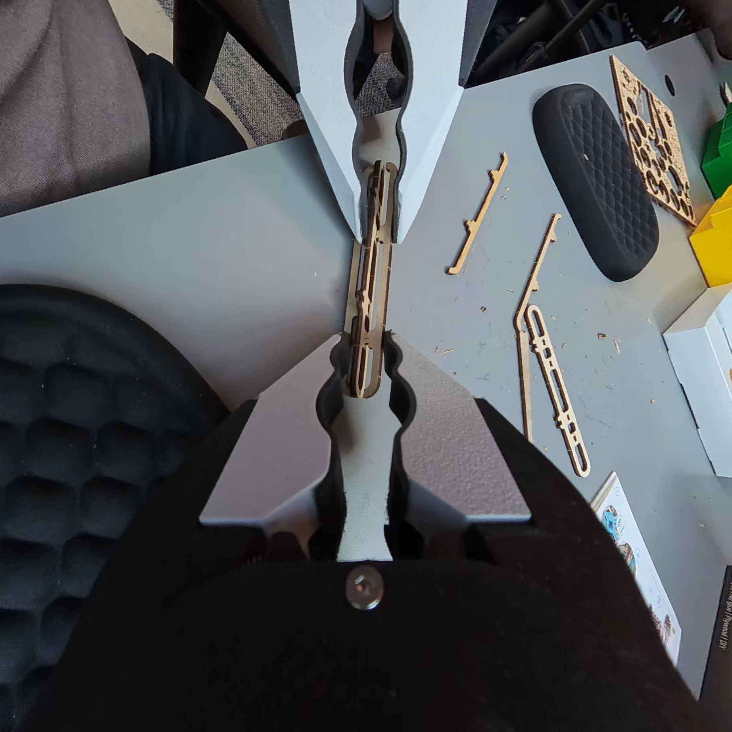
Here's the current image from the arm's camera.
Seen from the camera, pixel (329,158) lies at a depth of 139 millimeters.
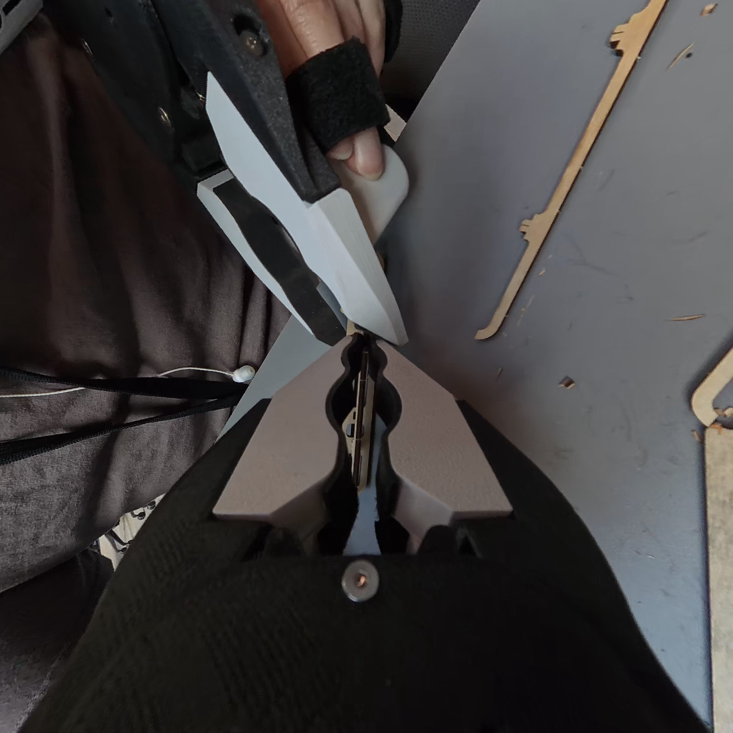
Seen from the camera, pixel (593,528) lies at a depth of 104 millimeters.
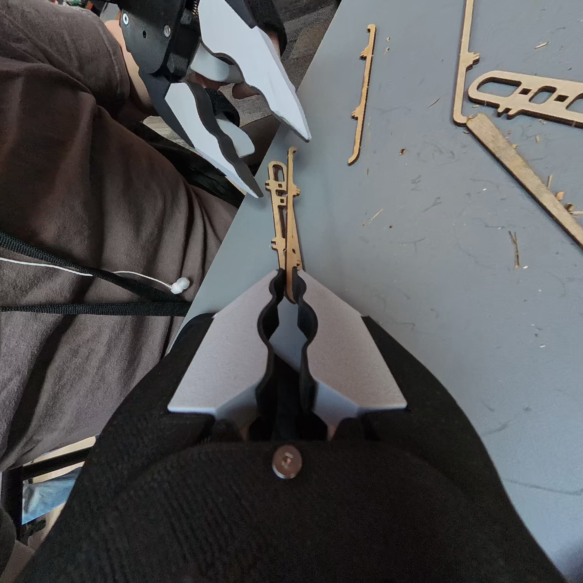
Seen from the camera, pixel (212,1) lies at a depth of 145 millimeters.
